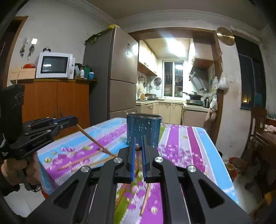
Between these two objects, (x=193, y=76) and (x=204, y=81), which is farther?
(x=193, y=76)

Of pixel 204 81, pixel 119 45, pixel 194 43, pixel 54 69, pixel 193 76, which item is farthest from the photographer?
pixel 193 76

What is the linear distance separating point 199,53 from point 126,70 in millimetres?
1321

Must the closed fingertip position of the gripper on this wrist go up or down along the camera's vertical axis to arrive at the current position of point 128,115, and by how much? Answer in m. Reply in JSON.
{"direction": "up", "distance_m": 0.031}

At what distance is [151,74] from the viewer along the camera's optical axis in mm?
3311

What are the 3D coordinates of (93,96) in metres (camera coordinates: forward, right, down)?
(1.202, -0.550, -0.213)

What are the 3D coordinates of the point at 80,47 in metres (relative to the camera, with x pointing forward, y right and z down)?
(1.161, -0.848, -0.975)

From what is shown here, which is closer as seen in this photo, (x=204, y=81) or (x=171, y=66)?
(x=204, y=81)

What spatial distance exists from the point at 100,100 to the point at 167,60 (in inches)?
127.64

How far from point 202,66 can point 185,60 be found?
5.483 feet

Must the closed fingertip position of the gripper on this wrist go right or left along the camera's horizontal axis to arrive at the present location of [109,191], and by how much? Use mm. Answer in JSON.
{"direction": "left", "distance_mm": 18}

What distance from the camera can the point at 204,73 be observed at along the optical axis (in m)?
1.932

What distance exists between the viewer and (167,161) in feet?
0.242

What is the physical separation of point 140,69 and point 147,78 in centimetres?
89.4

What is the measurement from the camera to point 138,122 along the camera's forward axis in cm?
42.7

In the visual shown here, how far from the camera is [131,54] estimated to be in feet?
4.246

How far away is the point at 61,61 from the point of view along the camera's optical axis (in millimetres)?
684

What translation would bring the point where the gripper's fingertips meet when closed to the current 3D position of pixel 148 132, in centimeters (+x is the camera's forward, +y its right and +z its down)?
(29.3, 4.0, 3.8)

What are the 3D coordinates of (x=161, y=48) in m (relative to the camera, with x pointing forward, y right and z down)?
(2.570, 0.669, -1.889)

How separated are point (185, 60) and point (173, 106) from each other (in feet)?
5.768

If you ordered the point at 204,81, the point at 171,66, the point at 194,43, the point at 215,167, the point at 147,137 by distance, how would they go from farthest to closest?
1. the point at 171,66
2. the point at 204,81
3. the point at 194,43
4. the point at 147,137
5. the point at 215,167

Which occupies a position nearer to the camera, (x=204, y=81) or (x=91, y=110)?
(x=91, y=110)

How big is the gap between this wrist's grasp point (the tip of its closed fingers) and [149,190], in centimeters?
18.4

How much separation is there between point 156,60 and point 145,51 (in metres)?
1.115

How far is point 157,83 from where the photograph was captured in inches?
142.32

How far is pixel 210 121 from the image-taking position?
136.2cm

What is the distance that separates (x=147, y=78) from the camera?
11.970 feet
